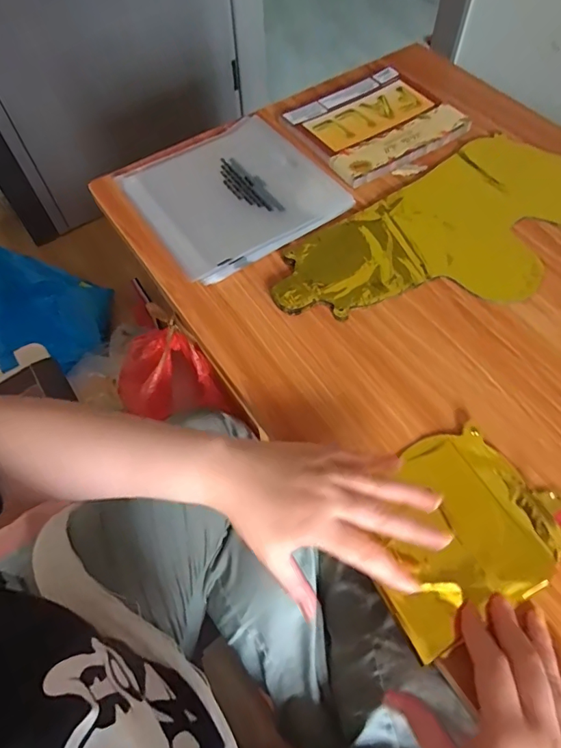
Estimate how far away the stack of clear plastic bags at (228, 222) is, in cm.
54.9
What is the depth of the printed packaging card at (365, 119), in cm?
61.0
